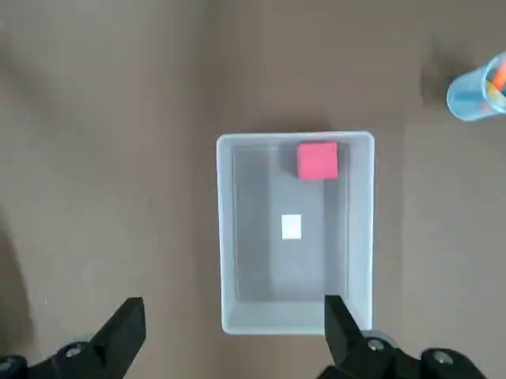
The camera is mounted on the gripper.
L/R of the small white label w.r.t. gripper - right
